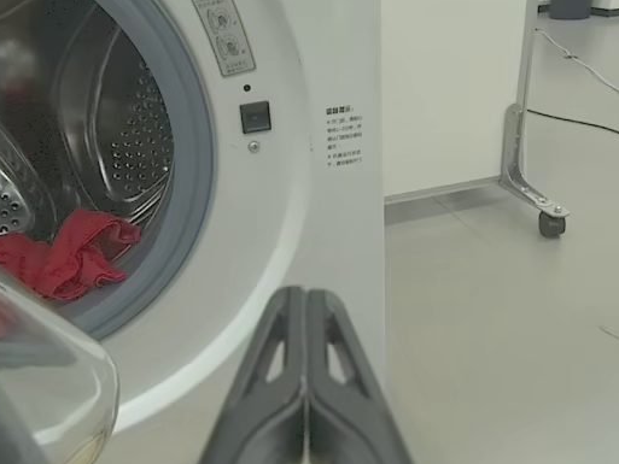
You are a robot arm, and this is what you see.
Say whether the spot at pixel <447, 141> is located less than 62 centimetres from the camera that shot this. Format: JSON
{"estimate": false}
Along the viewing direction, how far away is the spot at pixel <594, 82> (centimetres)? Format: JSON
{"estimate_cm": 209.8}
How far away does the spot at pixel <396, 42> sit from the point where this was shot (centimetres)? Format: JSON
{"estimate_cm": 105.8}
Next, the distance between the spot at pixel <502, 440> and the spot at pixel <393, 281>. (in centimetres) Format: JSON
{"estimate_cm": 38.7}
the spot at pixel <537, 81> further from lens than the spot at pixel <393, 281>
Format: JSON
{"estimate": true}
